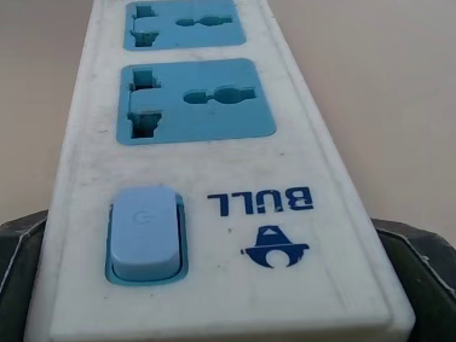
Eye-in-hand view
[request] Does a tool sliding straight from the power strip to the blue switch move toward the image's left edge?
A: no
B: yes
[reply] B
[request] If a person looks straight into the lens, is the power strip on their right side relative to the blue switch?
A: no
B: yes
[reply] A
